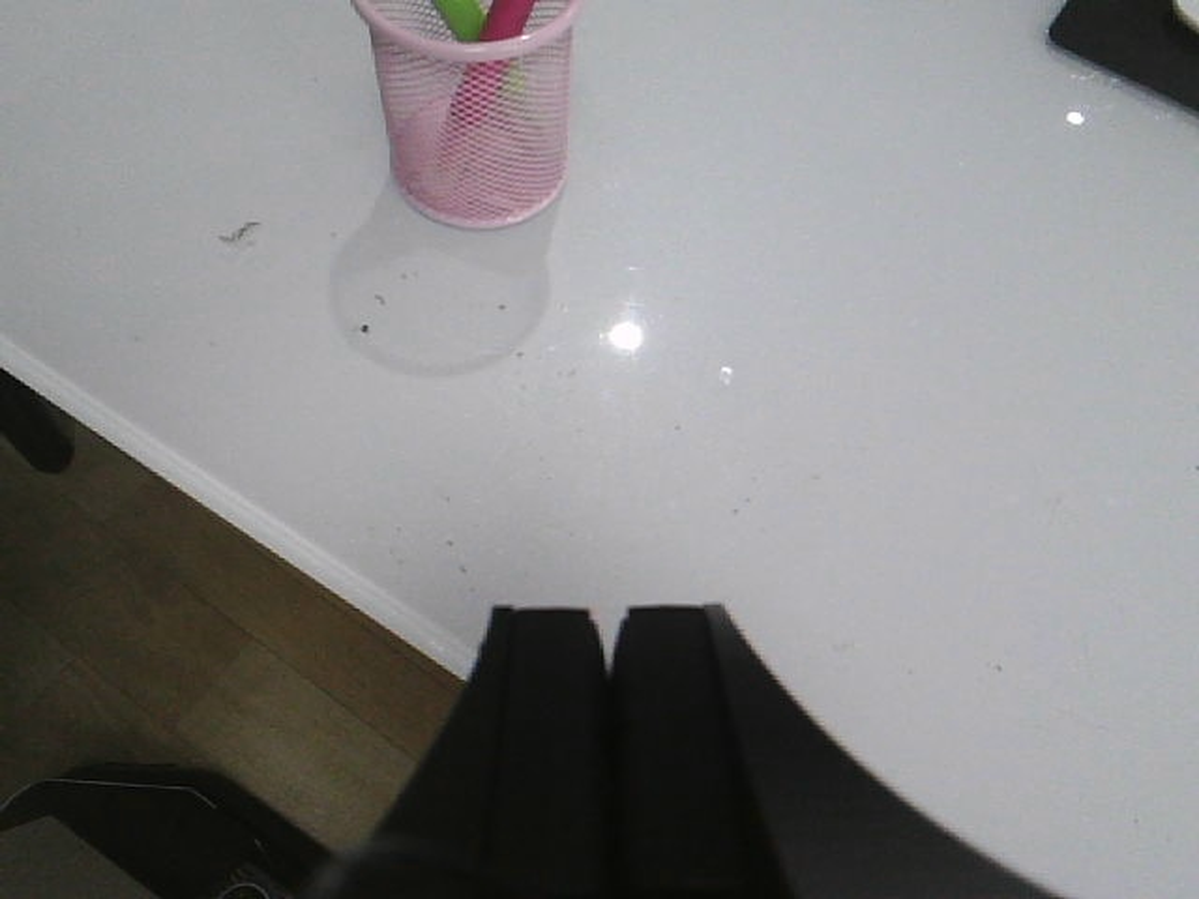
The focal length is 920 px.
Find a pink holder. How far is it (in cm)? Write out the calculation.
Location: (473, 111)
Edges: (384, 114), (566, 114)
Apparent span = 566 − 384 = 182 px
Actual span ≈ 7.4 cm
Distance = focal length × actual span ÷ apparent span = 920 × 7.4 ÷ 182 = 37.4 cm
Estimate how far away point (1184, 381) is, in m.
0.40
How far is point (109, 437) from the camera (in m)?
0.36
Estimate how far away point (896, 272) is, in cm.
41.8
